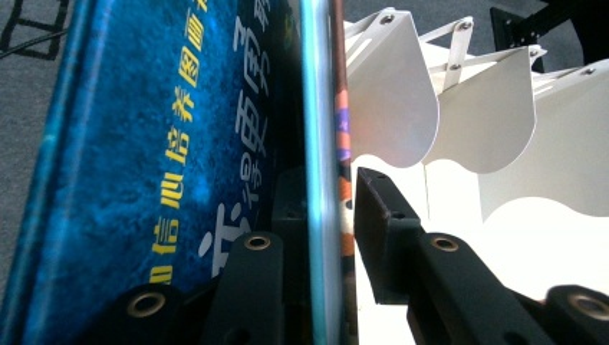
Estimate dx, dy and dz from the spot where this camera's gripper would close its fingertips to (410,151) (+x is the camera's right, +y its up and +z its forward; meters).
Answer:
(0.066, 0.022, 0.108)

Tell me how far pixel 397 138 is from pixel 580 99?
0.720 ft

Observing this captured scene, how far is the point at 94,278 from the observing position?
5.9 cm

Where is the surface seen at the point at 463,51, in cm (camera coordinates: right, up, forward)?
(13.2, 10.1, 25.8)

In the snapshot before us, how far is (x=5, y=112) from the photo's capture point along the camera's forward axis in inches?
30.55

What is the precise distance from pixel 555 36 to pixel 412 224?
6.927ft

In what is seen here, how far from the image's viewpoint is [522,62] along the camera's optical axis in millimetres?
251

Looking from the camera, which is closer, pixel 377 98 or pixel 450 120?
pixel 377 98

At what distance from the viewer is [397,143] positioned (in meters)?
0.23

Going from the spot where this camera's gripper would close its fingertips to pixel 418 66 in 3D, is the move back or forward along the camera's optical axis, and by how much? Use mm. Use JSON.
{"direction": "forward", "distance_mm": 92}

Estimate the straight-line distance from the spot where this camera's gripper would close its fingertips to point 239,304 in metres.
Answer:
0.07

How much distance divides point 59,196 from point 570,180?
40.3 cm

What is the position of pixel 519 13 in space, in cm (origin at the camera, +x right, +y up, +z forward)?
(108.5, 80.4, 156.3)

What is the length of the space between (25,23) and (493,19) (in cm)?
182.2

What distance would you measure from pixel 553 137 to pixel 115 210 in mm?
398

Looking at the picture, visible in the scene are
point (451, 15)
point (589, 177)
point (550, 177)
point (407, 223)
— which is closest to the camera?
point (407, 223)

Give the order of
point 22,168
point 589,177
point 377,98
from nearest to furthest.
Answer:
point 377,98 < point 589,177 < point 22,168

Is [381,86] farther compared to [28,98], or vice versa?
[28,98]

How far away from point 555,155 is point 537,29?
60.37 inches

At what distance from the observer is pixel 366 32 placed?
0.21 meters

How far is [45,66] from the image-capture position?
82.3 cm

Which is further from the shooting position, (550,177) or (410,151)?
(550,177)

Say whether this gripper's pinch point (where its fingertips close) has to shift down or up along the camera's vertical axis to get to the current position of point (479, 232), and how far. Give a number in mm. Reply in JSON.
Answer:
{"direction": "down", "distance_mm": 68}

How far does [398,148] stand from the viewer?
232mm

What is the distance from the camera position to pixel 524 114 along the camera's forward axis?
0.812ft

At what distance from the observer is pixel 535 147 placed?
0.34m

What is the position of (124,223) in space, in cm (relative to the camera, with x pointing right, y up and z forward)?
(-4.8, -1.4, 8.3)
